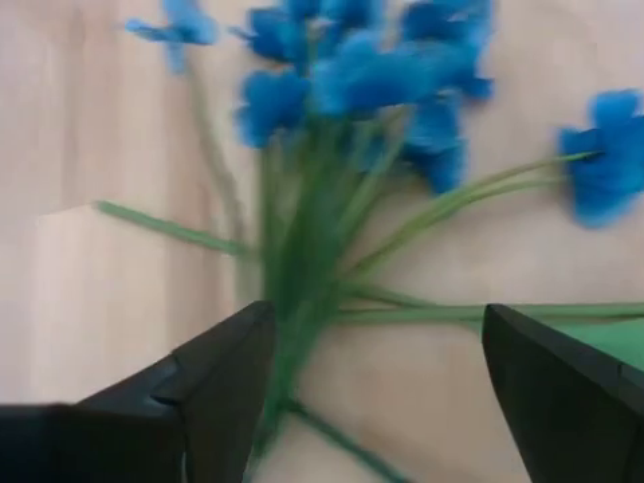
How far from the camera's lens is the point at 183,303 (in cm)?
18.1

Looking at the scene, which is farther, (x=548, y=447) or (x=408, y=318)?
(x=408, y=318)

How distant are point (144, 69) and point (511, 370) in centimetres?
20.8

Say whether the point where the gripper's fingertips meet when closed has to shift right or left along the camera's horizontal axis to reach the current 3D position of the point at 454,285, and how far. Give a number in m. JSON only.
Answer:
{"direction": "right", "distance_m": 0.032}

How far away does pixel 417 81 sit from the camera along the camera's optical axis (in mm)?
126

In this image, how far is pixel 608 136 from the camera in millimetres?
136

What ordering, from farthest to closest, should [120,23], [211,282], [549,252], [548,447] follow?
[120,23]
[211,282]
[549,252]
[548,447]

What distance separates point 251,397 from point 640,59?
180 millimetres

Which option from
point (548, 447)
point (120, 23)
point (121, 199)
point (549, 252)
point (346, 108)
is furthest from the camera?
point (120, 23)

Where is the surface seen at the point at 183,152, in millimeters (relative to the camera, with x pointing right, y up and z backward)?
(-62, 40, -197)

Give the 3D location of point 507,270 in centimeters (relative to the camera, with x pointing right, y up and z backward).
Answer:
(6.6, -1.0, -15.2)

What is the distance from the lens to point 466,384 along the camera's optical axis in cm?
14.7

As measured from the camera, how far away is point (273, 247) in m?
0.172

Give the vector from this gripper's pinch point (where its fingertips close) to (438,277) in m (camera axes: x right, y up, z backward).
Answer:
(0.027, 0.006, -0.049)

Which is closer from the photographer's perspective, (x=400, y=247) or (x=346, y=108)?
(x=346, y=108)

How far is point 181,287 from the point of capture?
0.182 m

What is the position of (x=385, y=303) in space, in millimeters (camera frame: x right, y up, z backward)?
(24, -23, -159)

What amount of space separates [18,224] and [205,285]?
10.5cm

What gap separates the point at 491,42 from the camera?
171 mm

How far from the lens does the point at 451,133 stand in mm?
139

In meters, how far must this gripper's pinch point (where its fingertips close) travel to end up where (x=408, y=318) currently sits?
0.051

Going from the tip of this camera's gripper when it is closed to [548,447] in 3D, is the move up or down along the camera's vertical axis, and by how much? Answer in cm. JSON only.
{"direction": "down", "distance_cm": 1.9}

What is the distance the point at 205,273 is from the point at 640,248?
16.2 centimetres

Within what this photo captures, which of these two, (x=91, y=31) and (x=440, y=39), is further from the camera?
(x=91, y=31)

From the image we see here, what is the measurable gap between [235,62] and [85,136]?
0.268 ft

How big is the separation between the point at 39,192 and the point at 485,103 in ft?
0.677

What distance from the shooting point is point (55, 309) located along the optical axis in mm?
196
